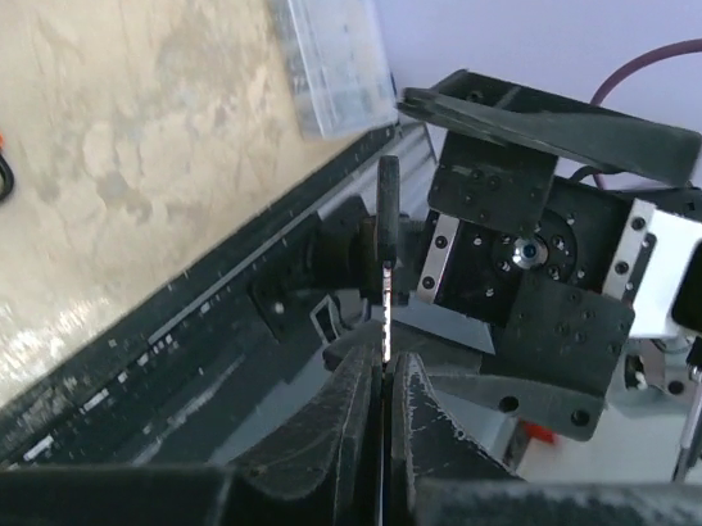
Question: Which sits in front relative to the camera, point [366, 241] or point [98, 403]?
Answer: point [98, 403]

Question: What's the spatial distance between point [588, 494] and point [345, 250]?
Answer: 52.0 centimeters

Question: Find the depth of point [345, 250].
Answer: 55.1 centimeters

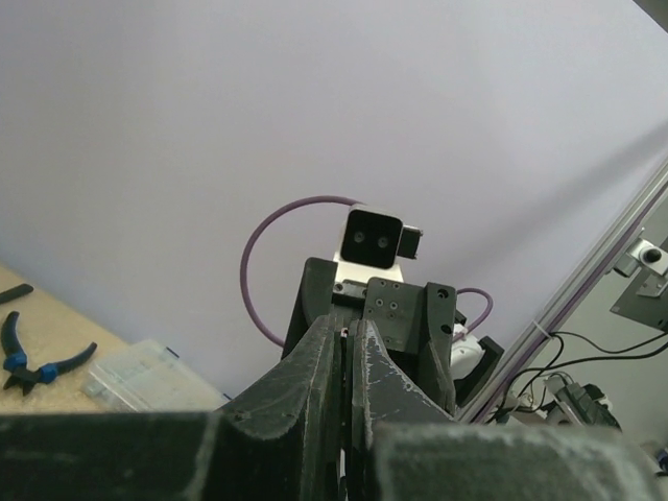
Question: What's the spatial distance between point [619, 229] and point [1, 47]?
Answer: 103.2 centimeters

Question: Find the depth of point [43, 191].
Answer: 76.7 centimeters

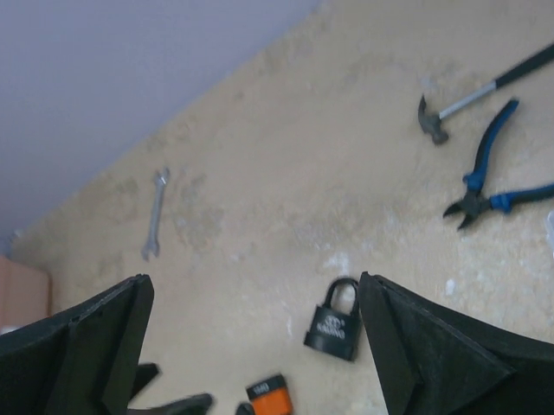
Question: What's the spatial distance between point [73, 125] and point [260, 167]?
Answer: 39.4 centimeters

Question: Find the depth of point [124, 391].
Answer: 11.5 centimeters

